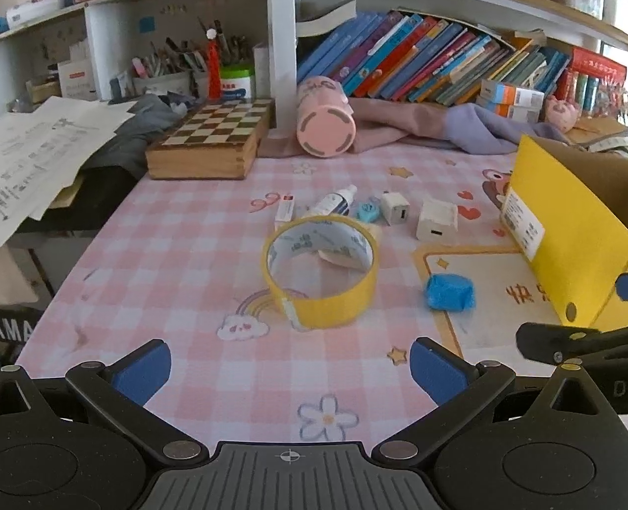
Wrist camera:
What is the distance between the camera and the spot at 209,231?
About 15.9 inches.

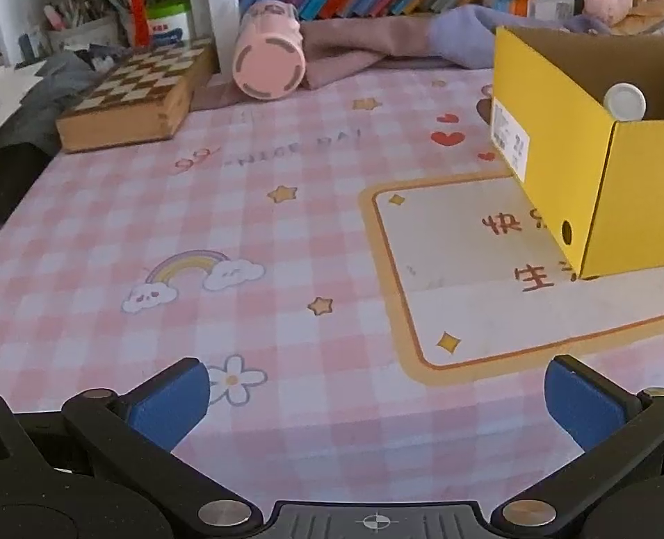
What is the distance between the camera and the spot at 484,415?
About 10.6 inches.

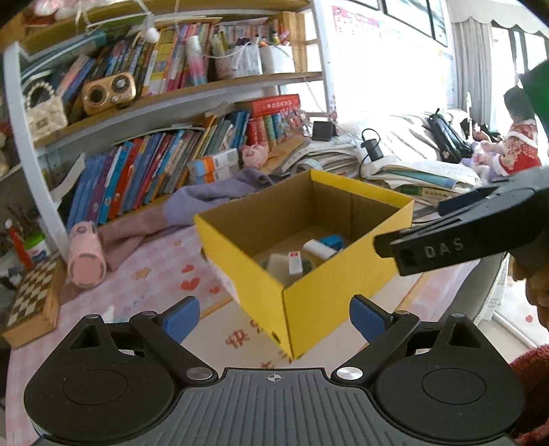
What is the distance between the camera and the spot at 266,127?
About 33.7 inches.

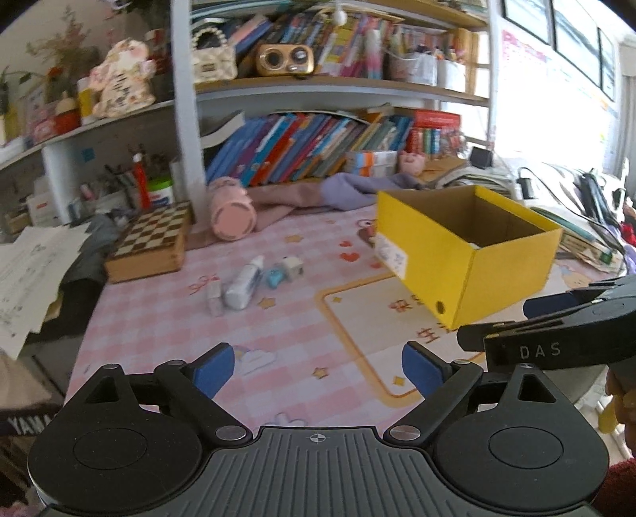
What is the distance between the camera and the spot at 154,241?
About 19.3 inches.

